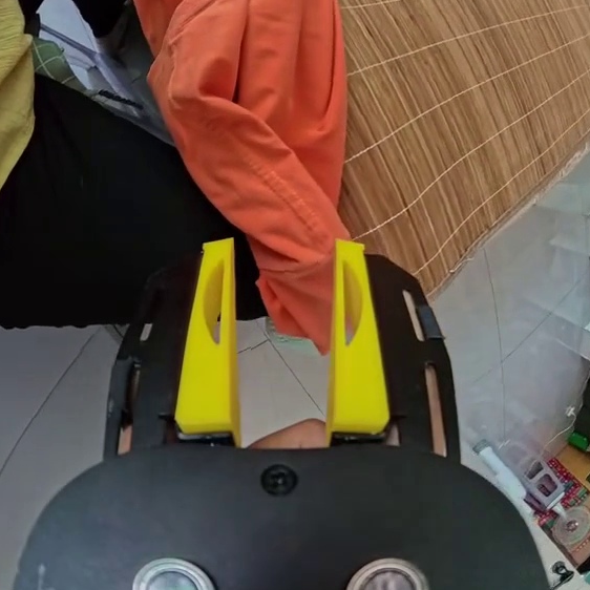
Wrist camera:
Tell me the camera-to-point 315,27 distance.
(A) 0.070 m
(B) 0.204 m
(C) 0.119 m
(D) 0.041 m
B
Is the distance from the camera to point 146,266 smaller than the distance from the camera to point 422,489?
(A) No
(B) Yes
A
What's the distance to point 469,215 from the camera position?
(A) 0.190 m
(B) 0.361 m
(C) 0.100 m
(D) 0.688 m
B
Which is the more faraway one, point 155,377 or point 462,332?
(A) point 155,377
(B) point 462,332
B
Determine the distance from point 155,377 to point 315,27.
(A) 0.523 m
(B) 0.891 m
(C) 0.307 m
C
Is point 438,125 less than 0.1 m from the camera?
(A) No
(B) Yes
A
